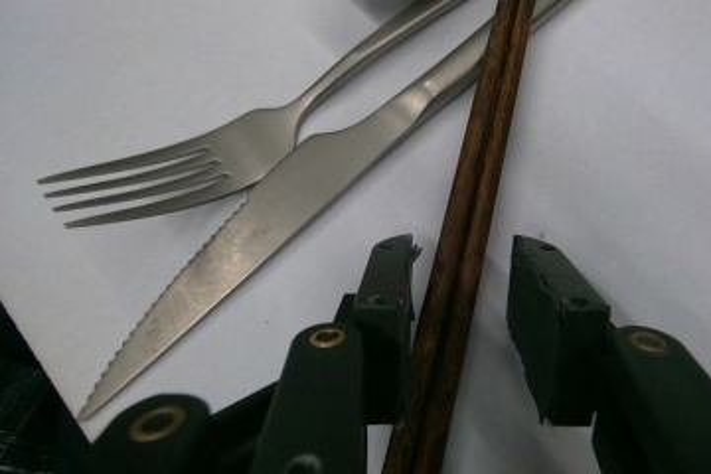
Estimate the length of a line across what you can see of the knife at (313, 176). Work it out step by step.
True span ≈ 14.1 cm
Edge pixels: (123, 343), (488, 23)
Span in the image = √((488 − 123)² + (343 − 23)²) = 485 px
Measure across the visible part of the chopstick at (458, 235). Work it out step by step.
True span ≈ 1.0 cm
Edge pixels: (441, 232), (486, 242)
Span in the image = √((486 − 441)² + (242 − 232)²) = 46 px
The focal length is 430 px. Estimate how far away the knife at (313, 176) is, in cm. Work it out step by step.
Distance = focal length × true span / span in the image = 430 × 14.1 / 485 = 12.5 cm
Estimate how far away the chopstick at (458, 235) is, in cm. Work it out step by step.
Distance = focal length × true span / span in the image = 430 × 1.0 / 46 = 9.3 cm
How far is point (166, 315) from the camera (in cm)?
11.6
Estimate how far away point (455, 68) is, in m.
0.130
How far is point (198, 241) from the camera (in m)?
0.122
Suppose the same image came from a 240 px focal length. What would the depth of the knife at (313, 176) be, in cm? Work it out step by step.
Distance = focal length × true span / span in the image = 240 × 14.1 / 485 = 7.0 cm
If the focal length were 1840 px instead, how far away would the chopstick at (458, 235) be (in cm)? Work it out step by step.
Distance = focal length × true span / span in the image = 1840 × 1.0 / 46 = 40.0 cm
